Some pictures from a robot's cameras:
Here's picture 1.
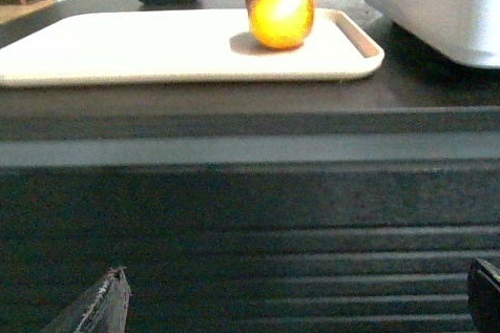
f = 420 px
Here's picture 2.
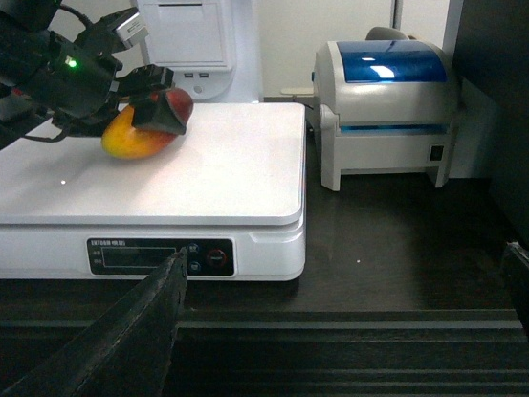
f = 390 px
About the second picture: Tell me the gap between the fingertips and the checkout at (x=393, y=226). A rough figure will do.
0.38 m
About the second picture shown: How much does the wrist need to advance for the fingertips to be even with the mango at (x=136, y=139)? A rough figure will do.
0.26 m
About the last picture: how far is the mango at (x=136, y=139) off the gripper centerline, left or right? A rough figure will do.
left 0.18 m
